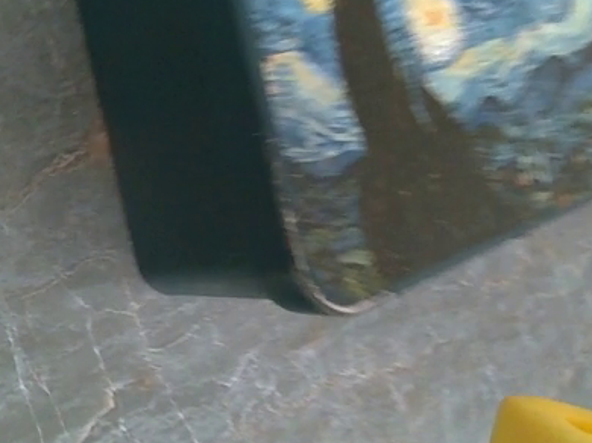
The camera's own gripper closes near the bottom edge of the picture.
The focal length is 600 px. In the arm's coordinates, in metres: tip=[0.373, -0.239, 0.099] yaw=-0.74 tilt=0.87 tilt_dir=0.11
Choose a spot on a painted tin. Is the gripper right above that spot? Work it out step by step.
Painted tin: at (434, 67)
Where the gripper would land: (50, 374)
Offset right in the picture ≈ 0.064 m
Offset up in the picture ≈ 0.075 m
Picture right, in the arm's axes = (cos(yaw), sin(yaw)) = (cos(-0.74), sin(-0.74)) = (0.738, -0.674)
Picture up, in the arm's axes = (-sin(yaw), cos(yaw)) = (0.674, 0.738)
Move = offset right · picture right + offset up · picture up = 0.064 · (0.738, -0.674) + 0.075 · (0.674, 0.738) = (0.098, 0.012) m
Goal = tip + move = (0.373, -0.239) + (0.098, 0.012) = (0.471, -0.227) m
Length of the move = √(0.098² + 0.012²) = 0.099 m
Lined up (within 0.02 m)? 0.099 ≥ 0.02, so no
